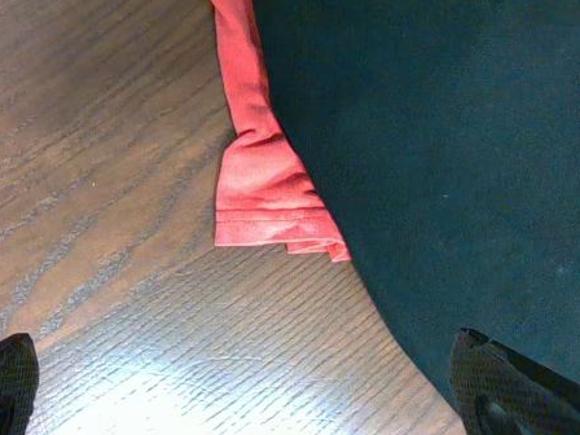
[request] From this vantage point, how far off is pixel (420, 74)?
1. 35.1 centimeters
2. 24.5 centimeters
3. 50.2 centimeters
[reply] 2.
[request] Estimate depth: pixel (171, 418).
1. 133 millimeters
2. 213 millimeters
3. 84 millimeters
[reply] 2.
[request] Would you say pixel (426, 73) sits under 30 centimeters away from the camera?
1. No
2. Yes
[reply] 2.
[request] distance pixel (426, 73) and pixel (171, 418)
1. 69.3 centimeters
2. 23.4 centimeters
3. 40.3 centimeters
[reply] 2.
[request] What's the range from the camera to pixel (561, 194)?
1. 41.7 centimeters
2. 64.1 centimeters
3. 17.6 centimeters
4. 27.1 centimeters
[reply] 4.
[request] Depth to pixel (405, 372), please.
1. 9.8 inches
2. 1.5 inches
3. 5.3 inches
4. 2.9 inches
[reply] 1.
